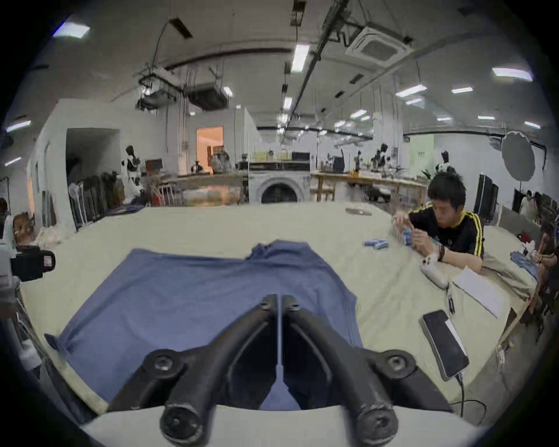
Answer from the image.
How far from the camera would you say point 294,208 is (m)? Answer in JSON.
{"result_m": 1.0}
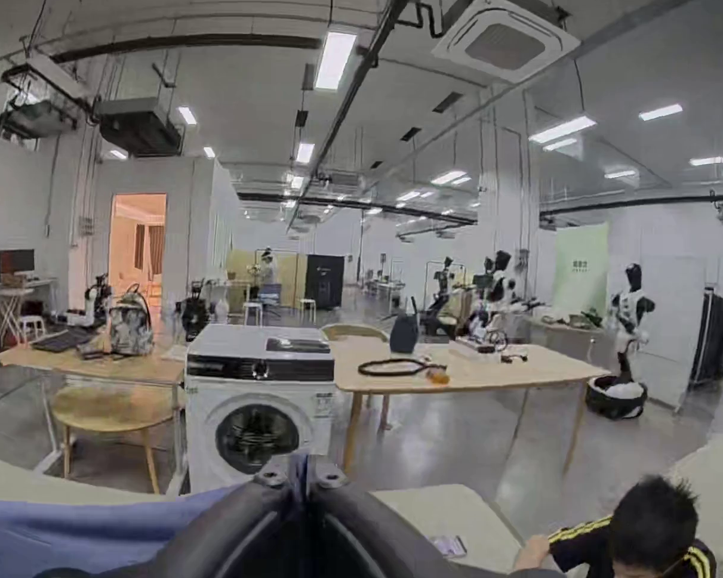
How far from the camera would you say point 465,345 is (m)? Answer in JSON.
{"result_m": 2.0}
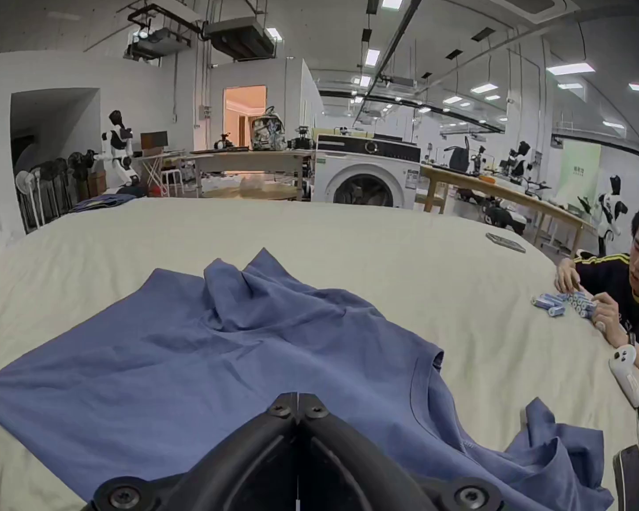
How far from the camera would you say point 455,399 is (m)? Answer in JSON.
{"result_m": 0.2}
